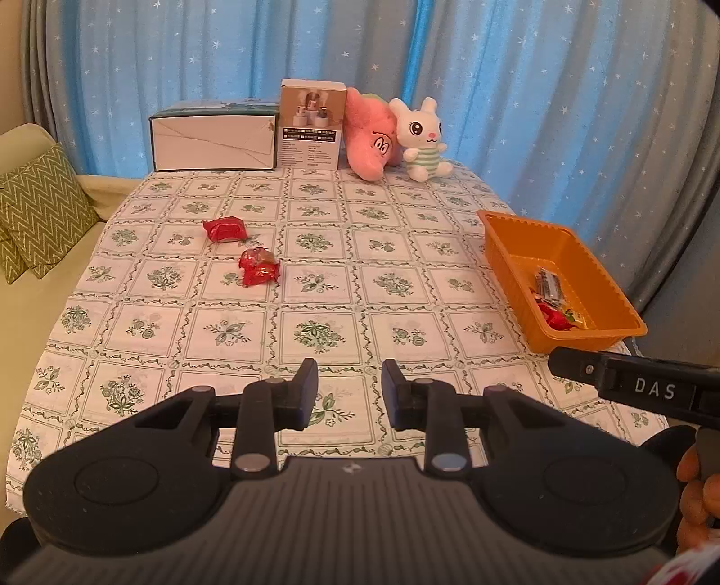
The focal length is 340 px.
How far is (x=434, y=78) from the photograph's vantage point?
2.477ft

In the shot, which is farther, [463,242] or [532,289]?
[463,242]

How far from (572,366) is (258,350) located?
285mm

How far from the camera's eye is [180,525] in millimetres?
40

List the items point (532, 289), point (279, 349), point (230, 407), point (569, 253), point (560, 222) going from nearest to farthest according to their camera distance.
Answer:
1. point (230, 407)
2. point (279, 349)
3. point (532, 289)
4. point (569, 253)
5. point (560, 222)

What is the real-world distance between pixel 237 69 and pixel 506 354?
1005 millimetres

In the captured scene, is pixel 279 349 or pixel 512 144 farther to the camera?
pixel 512 144

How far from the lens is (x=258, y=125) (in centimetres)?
60.3

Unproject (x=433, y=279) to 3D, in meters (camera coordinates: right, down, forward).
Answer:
(0.115, -0.007, 0.465)

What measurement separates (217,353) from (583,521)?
34.1 cm

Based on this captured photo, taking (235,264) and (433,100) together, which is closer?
(235,264)

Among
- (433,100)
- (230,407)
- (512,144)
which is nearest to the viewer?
(230,407)

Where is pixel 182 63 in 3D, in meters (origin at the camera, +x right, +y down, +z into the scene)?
(-0.533, -0.695, 0.791)

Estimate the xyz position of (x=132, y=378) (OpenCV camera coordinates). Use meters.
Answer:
(-0.222, 0.095, 0.279)

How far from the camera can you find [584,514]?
38 mm

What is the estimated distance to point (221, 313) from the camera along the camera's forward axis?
36.6 cm

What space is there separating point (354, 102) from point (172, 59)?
2.254 feet

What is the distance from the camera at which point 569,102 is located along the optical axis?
28.93 inches

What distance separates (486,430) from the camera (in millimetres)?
84

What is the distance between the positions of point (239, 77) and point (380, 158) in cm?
56.1

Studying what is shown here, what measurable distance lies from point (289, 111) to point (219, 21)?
1.625 feet

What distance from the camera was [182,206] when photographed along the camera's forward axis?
0.520m

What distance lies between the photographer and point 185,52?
2.504 feet
